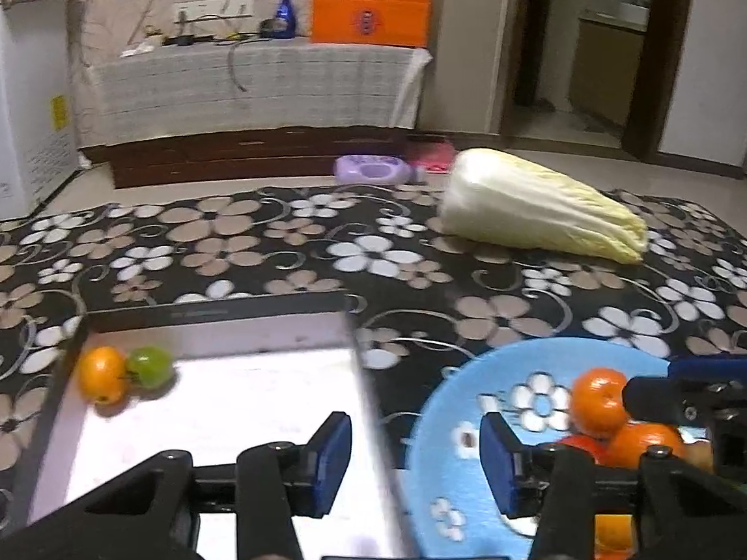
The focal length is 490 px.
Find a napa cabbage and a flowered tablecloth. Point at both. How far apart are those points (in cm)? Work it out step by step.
Napa cabbage: at (538, 207), depth ≈ 41.5 cm
Flowered tablecloth: at (223, 252), depth ≈ 40.8 cm
Offset across the image ≈ 28.3 cm
Depth offset = 41.5 - 40.8 = 0.7 cm
Straight-line distance = sqrt(offset across the image^2 + depth offset^2) = sqrt(28.3^2 + 0.7^2) = 28.3 cm
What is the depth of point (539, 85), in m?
3.237
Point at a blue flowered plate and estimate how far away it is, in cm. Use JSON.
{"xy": [469, 383], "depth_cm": 26.2}
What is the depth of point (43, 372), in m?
0.264
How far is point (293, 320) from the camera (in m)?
0.297
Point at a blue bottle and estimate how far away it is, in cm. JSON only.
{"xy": [286, 0], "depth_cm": 156.0}
